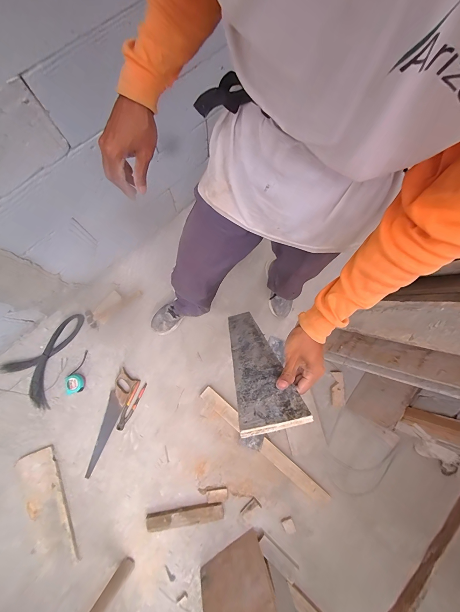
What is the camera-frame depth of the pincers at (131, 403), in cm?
119.3
